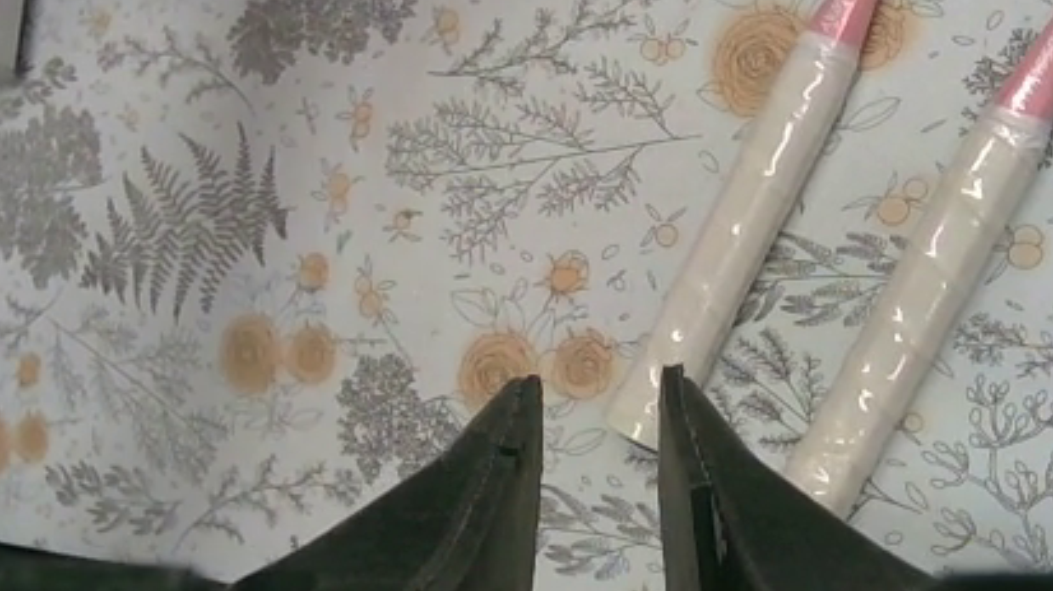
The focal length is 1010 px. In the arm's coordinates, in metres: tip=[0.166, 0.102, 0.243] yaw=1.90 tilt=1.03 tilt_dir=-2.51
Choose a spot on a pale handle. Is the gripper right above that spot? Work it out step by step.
Pale handle: pixel (990, 177)
Going straight down, the gripper lands at: (891, 377)
Error right in the image ≈ 0.033 m
Error up in the image ≈ 0.066 m
Image right, in the arm's axes = (cos(yaw), sin(yaw)) = (cos(1.90), sin(1.90)) = (-0.323, 0.946)
Image up, in the arm's axes = (-sin(yaw), cos(yaw)) = (-0.946, -0.323)
Move = error right * image right + error up * image up = 0.033 * (-0.323, 0.946) + 0.066 * (-0.946, -0.323) = (-0.073, 0.010) m
Goal = tip + move = (0.166, 0.102) + (-0.073, 0.010) = (0.093, 0.112) m
Length of the move = sqrt((-0.073)^2 + 0.010^2) = 0.074 m
Lined up (within 0.02 m)? 0.074 >= 0.02, so no
